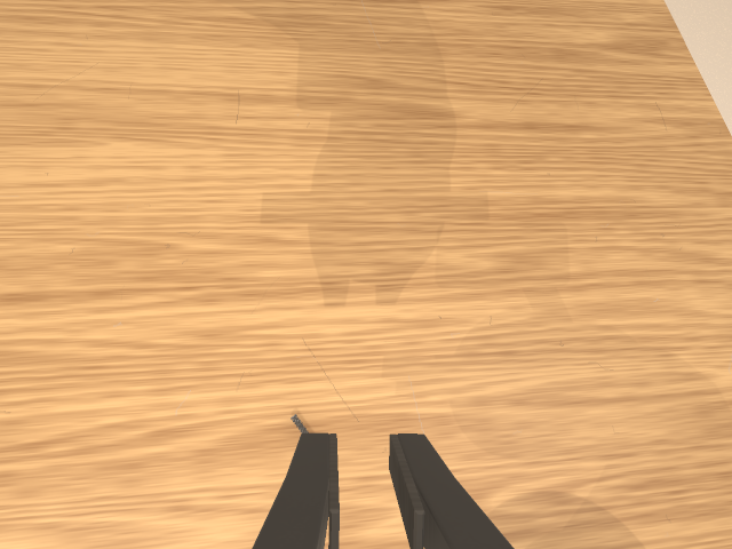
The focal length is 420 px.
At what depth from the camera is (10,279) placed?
0.205 meters

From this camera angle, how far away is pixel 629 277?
0.911 feet

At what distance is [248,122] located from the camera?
267 mm

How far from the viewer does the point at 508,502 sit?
0.215m

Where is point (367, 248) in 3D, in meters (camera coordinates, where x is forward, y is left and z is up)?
(0.251, 0.000, 0.015)

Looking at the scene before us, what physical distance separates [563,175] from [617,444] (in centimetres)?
16.9

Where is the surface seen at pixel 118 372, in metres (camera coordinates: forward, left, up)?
(0.200, 0.122, -0.048)

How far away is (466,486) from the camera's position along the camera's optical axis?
0.701ft

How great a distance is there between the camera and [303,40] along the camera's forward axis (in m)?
0.300

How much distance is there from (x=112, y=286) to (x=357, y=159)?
16.1 cm

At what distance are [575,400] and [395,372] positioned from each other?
0.101m

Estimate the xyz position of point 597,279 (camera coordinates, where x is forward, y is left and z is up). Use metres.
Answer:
(0.273, -0.141, -0.003)

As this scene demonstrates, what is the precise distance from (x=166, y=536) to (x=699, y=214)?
0.373 m

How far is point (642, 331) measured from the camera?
10.44 inches

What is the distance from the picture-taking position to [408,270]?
251 millimetres

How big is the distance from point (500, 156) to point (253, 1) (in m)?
0.211

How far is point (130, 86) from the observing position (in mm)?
260
